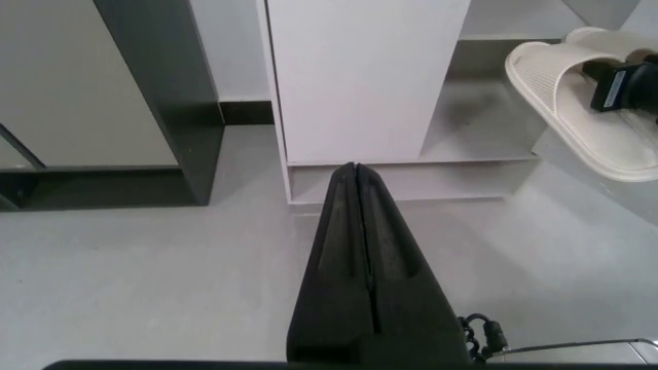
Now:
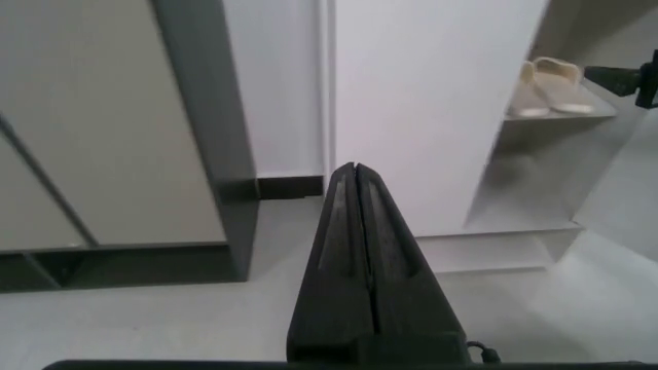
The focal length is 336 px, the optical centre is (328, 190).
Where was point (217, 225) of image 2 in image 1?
[168, 150]
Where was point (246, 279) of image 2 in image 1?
[207, 203]
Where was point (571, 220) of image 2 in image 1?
[530, 150]
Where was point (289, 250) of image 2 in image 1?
[251, 176]
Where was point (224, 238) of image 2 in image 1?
[176, 162]
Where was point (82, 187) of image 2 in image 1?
[12, 105]
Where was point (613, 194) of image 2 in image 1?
hidden
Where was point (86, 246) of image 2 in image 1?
[33, 167]
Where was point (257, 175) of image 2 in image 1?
[219, 98]
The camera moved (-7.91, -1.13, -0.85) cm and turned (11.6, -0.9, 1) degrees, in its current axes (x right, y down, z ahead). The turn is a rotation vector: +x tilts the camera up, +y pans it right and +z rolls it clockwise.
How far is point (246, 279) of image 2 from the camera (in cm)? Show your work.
Same point in image 1: (207, 203)
Lens distortion: small
Corrected for the turn = (207, 203) rotated by (-11.6, 0.9, -1) degrees = (210, 275)
Parallax in x = 210 - 246 = -36 px
Pixels from centre = 210 - 328 = -118 px
Depth = (focal length · move right - pixels from centre · move ahead) / parallax = (336 · (-7.91) - (-118) · (-0.85)) / (-36) = (-2657.76 - 100.3) / (-36) = -2758.06 / (-36) = 76.6 cm
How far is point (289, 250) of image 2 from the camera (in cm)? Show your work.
Same point in image 1: (251, 176)
Lens distortion: small
Corrected for the turn = (251, 176) rotated by (-11.6, 0.9, -1) degrees = (256, 246)
Parallax in x = 256 - 289 = -33 px
Pixels from centre = 256 - 328 = -72 px
Depth = (focal length · move right - pixels from centre · move ahead) / parallax = (336 · (-7.91) - (-72) · (-0.85)) / (-33) = (-2657.76 - 61.2) / (-33) = -2718.96 / (-33) = 82.4 cm
